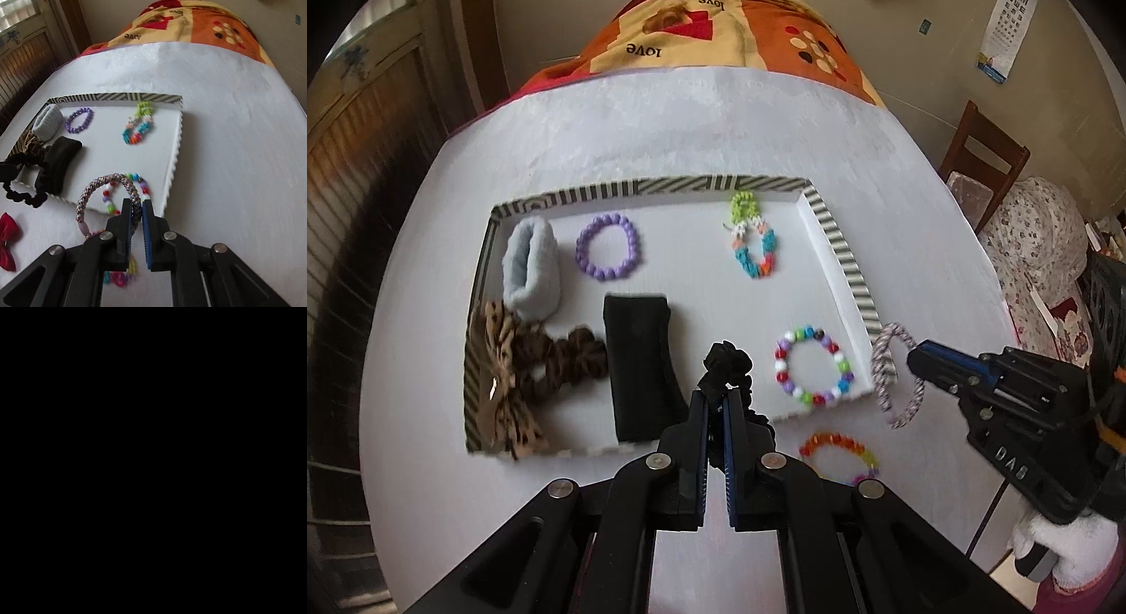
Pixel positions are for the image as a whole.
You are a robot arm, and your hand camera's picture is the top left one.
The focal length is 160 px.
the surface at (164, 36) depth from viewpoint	15 inches
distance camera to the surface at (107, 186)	9 inches
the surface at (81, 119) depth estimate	13 inches
